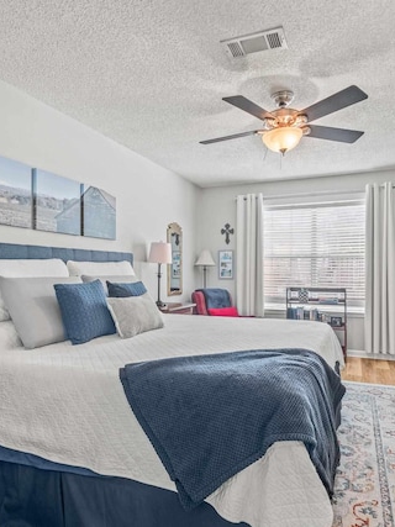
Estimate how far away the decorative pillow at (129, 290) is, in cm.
285.5
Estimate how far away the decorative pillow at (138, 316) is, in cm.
255.9
